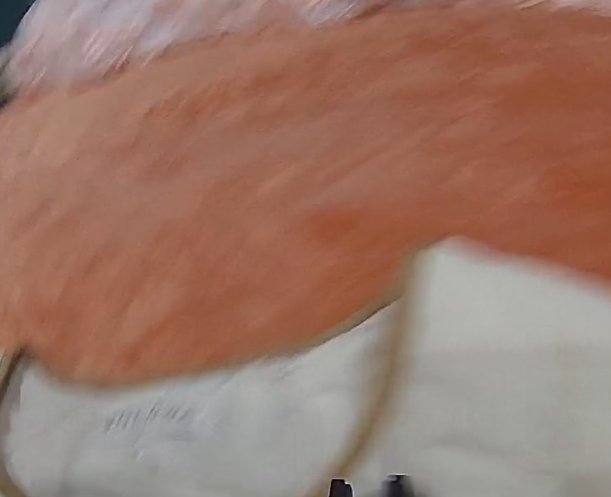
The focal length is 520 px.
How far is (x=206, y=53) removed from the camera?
71.8cm

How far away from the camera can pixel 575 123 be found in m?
0.305

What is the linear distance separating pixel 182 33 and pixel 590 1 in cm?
66.7

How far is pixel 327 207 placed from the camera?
0.855ft

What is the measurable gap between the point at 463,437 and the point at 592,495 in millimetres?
34

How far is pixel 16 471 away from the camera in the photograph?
139 millimetres

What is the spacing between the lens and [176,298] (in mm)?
223

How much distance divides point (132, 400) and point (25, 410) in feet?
0.153

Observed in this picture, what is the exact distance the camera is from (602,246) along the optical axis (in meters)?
0.195

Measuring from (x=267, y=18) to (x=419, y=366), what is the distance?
75.0 centimetres

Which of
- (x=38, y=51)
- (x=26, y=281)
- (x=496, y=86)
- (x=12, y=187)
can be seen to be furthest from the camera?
(x=38, y=51)

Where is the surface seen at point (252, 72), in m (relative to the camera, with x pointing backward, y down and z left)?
(-0.553, -0.196, 0.060)

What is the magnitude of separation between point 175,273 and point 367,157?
13.2cm

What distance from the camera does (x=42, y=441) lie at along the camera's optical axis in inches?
5.92

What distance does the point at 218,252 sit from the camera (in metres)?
0.247

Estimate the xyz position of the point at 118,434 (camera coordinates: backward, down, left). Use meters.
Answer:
(-0.148, 0.055, 0.060)

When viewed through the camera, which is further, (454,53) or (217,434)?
(454,53)

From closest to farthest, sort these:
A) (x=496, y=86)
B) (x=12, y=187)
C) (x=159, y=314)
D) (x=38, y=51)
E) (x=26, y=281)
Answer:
(x=159, y=314), (x=26, y=281), (x=496, y=86), (x=12, y=187), (x=38, y=51)

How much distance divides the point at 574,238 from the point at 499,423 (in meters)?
0.125

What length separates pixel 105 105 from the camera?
0.614 metres

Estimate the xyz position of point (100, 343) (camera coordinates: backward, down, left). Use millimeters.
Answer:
(-210, 37, 88)

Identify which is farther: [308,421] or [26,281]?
[26,281]

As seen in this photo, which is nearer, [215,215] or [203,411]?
[203,411]
